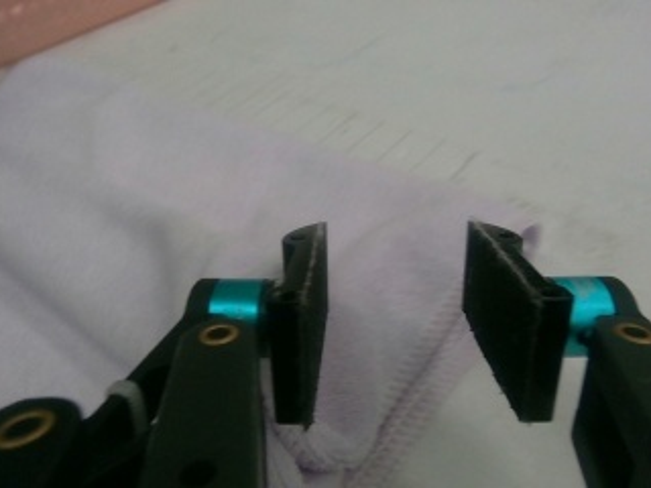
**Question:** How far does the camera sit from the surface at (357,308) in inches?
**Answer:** 6.2 inches

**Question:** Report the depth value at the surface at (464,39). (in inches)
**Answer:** 12.9 inches

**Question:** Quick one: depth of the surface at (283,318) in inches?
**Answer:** 3.0 inches

